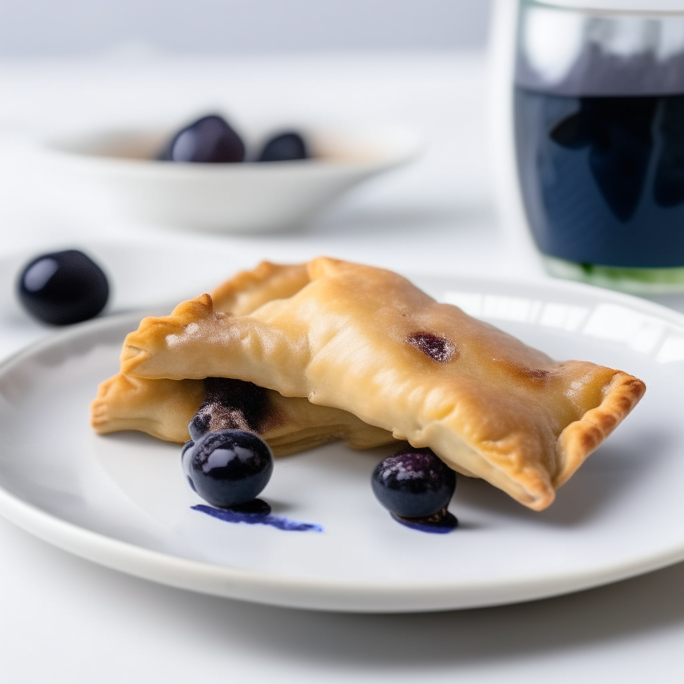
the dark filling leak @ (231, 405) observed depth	11.5 in
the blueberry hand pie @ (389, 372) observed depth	11.1 in
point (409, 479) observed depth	10.4 in
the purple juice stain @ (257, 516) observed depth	10.5 in
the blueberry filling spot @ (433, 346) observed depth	11.3 in
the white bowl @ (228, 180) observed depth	17.6 in
